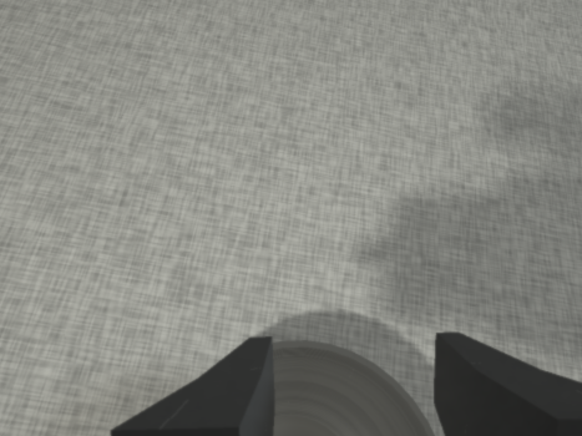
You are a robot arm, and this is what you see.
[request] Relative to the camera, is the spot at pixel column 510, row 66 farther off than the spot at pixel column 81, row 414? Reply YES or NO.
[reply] YES
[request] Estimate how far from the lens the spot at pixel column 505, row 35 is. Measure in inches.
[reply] 15
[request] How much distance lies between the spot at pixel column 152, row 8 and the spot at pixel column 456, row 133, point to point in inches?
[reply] 9
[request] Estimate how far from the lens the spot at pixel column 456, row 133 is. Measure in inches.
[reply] 13
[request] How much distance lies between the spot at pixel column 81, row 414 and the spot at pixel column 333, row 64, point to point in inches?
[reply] 11
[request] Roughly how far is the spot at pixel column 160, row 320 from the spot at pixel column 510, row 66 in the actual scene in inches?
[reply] 13
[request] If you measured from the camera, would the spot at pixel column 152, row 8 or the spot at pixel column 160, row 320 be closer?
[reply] spot at pixel column 160, row 320
